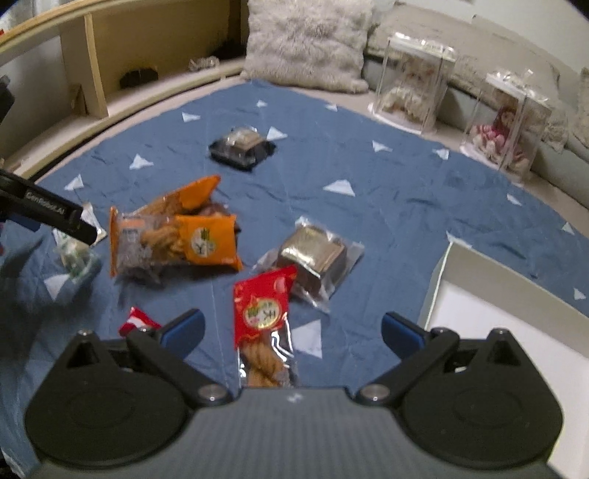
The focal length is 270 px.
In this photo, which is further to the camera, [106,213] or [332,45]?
[332,45]

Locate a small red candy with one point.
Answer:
(136, 322)

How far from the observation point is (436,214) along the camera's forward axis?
34.1cm

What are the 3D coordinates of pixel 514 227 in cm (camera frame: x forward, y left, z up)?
(33.7, -35.7, 3.9)

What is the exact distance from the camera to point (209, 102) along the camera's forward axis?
50.4cm

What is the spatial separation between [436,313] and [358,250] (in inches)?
4.29

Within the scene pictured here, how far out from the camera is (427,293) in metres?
0.252

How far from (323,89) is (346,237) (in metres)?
0.577

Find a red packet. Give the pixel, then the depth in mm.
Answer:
(263,306), 214 mm

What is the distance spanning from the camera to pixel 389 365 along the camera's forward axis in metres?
0.209

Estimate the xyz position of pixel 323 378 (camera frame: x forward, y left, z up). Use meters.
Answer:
(0.200, -0.022, -0.101)

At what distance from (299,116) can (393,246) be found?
34.3cm

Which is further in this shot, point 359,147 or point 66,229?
point 359,147

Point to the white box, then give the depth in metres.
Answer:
(496,313), 0.239 metres

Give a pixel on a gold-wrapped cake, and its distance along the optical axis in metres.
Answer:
(313, 254), 0.250 metres

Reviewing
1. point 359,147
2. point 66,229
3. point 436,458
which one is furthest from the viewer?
point 359,147

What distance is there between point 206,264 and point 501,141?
2.122 feet

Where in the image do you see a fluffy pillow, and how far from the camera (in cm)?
(309, 44), 56.7 cm

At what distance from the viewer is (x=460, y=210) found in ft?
1.146

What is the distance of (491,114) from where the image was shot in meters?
0.491

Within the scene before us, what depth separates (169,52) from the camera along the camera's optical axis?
2.165 feet

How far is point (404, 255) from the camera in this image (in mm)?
294
